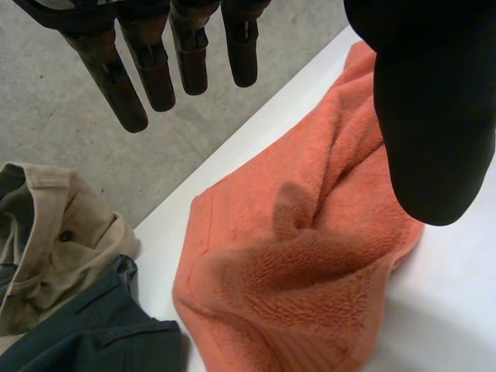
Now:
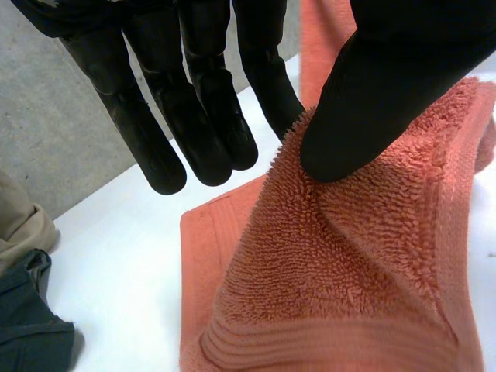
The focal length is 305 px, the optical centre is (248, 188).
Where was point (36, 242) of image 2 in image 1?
[120, 249]
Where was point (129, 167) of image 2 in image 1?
[195, 169]
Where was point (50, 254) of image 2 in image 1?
[135, 260]
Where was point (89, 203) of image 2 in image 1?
[163, 208]
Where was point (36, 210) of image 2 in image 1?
[116, 217]
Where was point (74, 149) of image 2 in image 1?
[141, 158]
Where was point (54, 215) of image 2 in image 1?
[132, 226]
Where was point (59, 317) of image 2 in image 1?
[156, 318]
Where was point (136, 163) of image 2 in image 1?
[201, 164]
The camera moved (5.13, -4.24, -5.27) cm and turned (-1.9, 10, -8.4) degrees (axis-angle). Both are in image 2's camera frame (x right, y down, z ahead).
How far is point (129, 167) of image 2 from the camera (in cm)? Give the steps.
In image 1: (195, 169)
Lens distortion: small
With the camera's turn undone = (195, 169) rotated by (1.9, -10, 8.4) degrees = (142, 146)
Shift in y = 146 - 167 = -21 px
Pixels from centre = 146 - 188 = -42 px
Depth = (focal length * move down - pixels from centre * move ahead) / shift = (305 * (-4.24) - (-42) * (-5.27)) / (-21) = (-1293.2 - 221.34) / (-21) = -1514.54 / (-21) = 72.1 cm
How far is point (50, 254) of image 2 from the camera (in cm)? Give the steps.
In image 1: (135, 260)
Lens distortion: small
With the camera's turn undone = (135, 260) rotated by (1.9, -10, 8.4) degrees = (61, 233)
Shift in y = 233 - 254 = -21 px
Pixels from centre = 233 - 188 = 45 px
Depth = (focal length * move down - pixels from centre * move ahead) / shift = (305 * (-4.24) - 45 * (-5.27)) / (-21) = (-1293.2 - (-237.15)) / (-21) = -1056.05 / (-21) = 50.3 cm
